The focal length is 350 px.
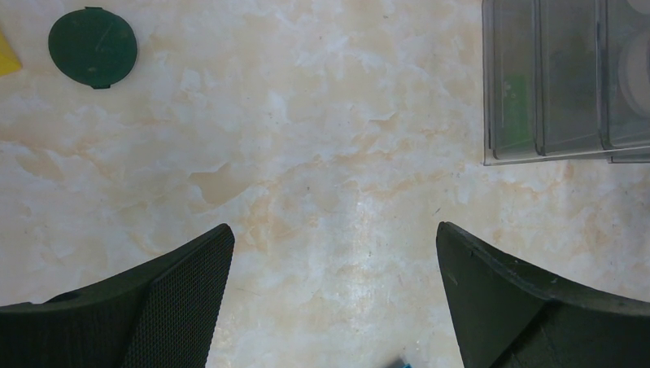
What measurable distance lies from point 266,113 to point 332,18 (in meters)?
0.099

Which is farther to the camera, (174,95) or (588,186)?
(588,186)

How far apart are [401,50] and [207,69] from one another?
16.6 centimetres

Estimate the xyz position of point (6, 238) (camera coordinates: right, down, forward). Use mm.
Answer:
(-205, 35, 230)

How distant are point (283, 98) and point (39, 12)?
0.169m

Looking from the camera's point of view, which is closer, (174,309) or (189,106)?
(174,309)

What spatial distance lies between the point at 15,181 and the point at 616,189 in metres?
0.548

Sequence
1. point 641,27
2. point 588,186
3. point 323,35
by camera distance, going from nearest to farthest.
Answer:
point 641,27 < point 323,35 < point 588,186

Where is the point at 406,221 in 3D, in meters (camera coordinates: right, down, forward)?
(0.072, 0.033, 0.308)

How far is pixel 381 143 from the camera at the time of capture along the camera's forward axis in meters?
0.303

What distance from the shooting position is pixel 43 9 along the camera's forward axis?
0.237 m

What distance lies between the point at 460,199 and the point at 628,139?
0.132 metres

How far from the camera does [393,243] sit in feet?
0.999

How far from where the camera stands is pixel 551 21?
0.268m

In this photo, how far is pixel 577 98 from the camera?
0.249 metres

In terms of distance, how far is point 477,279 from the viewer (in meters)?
0.104

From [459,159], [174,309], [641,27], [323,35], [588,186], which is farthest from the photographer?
[588,186]

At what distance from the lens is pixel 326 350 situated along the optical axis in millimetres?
287

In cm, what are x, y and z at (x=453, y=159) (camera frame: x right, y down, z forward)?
(11.9, -2.3, 32.3)

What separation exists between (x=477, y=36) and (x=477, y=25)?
1.1 centimetres

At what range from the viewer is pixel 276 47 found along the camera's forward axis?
0.916ft

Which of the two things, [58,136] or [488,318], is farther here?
[58,136]

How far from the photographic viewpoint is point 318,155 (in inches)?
11.31
